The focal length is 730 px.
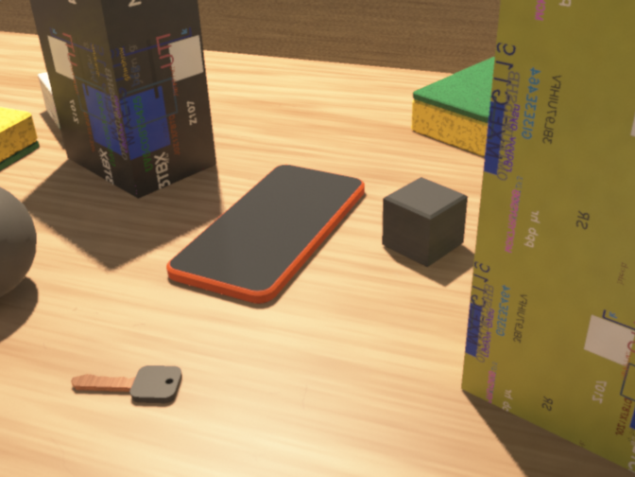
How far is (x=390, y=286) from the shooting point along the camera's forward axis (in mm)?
405

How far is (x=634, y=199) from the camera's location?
241mm

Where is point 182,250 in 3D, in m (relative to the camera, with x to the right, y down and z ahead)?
(-0.079, 0.007, 0.428)

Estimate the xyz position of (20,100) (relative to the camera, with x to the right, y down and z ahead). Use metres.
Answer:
(-0.265, -0.123, 0.656)

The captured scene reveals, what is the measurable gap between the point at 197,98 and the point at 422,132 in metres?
0.178

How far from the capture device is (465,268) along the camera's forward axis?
0.418 meters

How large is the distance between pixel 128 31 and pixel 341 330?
226 millimetres

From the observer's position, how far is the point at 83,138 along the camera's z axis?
1.701 ft

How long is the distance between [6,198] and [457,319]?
0.805ft

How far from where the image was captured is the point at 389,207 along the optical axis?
1.378ft

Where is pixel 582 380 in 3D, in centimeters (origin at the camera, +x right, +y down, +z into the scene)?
(10.6, 5.7, 28.9)

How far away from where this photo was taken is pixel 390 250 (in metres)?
0.436

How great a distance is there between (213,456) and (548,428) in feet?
0.471

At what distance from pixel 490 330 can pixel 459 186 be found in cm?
20.6

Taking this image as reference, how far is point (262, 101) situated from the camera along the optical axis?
63.8 cm

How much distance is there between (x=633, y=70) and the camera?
223 millimetres

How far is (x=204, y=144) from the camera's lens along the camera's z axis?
20.54 inches
